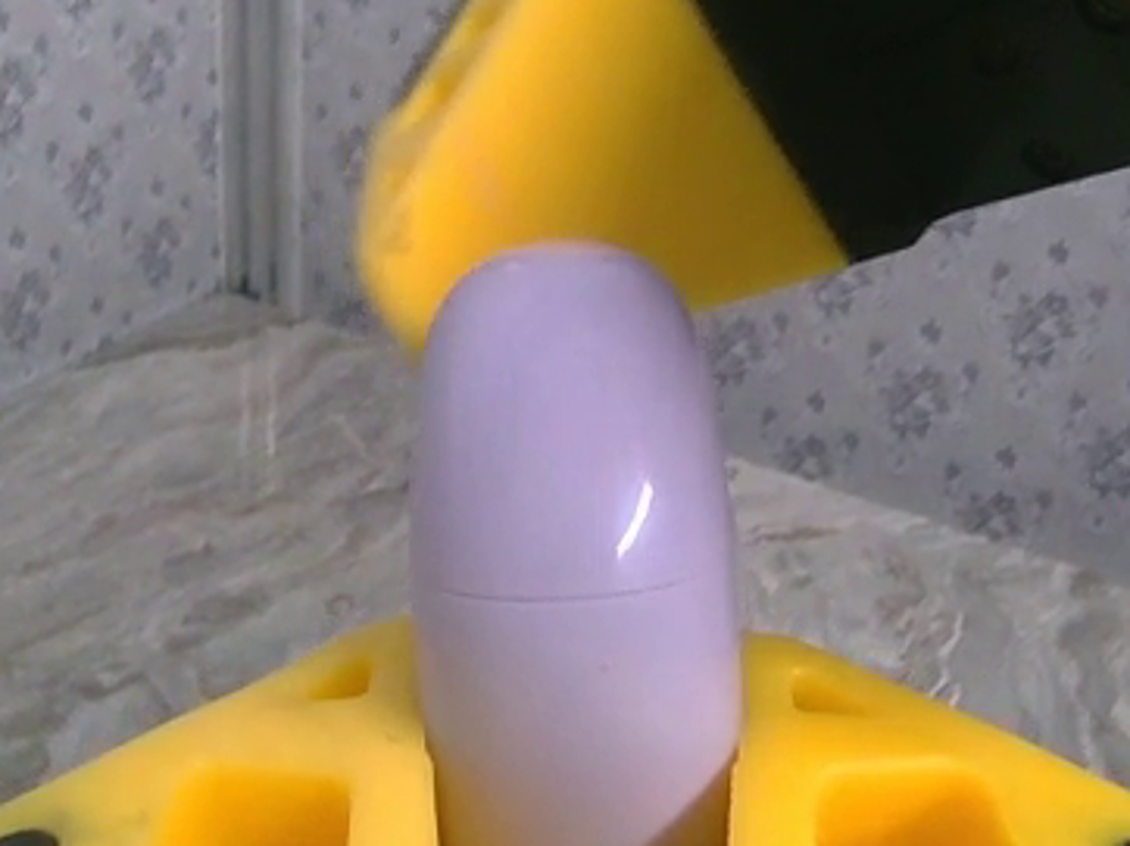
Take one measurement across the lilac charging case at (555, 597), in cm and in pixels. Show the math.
Physical span ≈ 1.9 cm
Edge pixels: (413, 597), (738, 597)
Span in pixels = 738 − 413 = 325 px
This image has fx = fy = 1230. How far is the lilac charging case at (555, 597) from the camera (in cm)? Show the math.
Depth = focal length × physical span ÷ span in pixels = 1230 × 1.9 ÷ 325 = 7.2 cm
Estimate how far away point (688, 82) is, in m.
0.142
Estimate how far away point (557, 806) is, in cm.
6.8
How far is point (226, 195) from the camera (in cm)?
88.3
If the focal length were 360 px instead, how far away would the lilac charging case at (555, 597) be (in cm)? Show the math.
Depth = focal length × physical span ÷ span in pixels = 360 × 1.9 ÷ 325 = 2.1 cm
